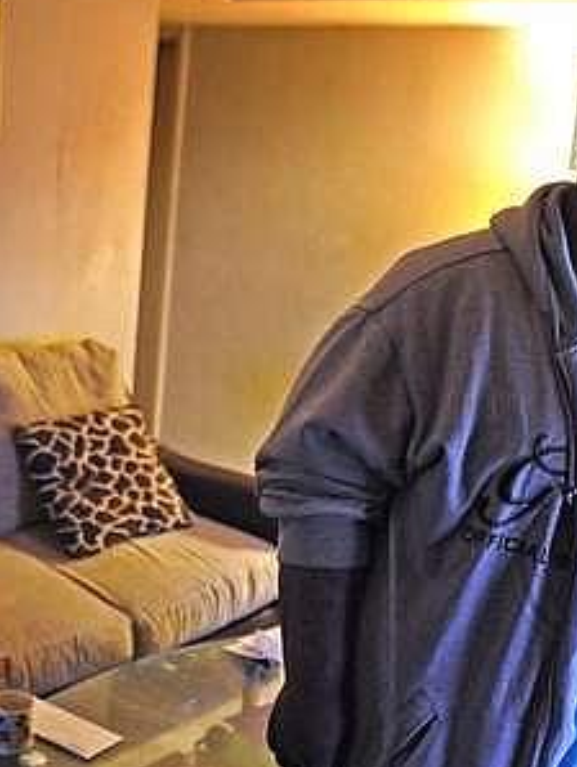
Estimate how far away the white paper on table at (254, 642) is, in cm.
247.7
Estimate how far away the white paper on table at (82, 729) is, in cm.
208.6
